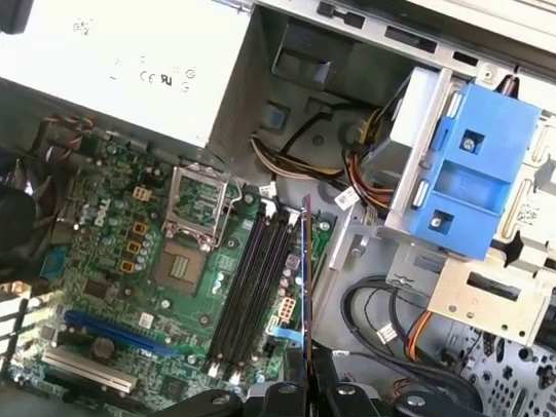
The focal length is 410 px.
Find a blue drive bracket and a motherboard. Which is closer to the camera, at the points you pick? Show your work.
Blue drive bracket: at (480, 144), depth ~ 20.6 cm
Motherboard: at (170, 302), depth ~ 37.1 cm
Comparison: 20.6 < 37.1
Closer: blue drive bracket
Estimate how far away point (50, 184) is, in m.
0.300
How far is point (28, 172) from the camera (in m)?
0.272
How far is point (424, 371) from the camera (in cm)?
34.2
